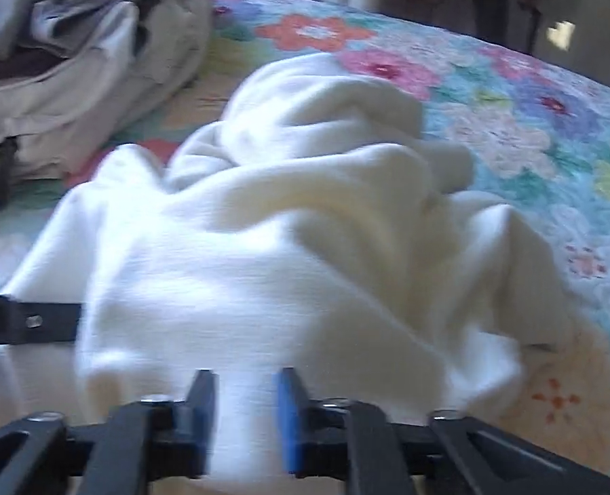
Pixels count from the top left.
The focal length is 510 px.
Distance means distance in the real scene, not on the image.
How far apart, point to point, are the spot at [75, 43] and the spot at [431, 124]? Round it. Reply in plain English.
The actual distance between the spot at [75, 43] and the spot at [431, 124] is close to 40 cm.
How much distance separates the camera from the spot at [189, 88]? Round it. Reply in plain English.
The spot at [189, 88] sits 61 cm from the camera.
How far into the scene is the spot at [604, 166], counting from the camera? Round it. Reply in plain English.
The spot at [604, 166] lies at roughly 57 cm from the camera.
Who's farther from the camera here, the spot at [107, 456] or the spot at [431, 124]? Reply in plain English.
Of the spot at [107, 456] and the spot at [431, 124], the camera is farther from the spot at [431, 124].
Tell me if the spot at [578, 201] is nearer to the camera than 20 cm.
no
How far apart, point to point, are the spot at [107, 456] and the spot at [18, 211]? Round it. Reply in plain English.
As the crow flies, the spot at [107, 456] to the spot at [18, 211] is 42 cm.
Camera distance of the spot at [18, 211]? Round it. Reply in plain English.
The depth of the spot at [18, 211] is 42 cm.
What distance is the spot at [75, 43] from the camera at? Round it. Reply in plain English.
Seen from the camera, the spot at [75, 43] lies at a depth of 44 cm.
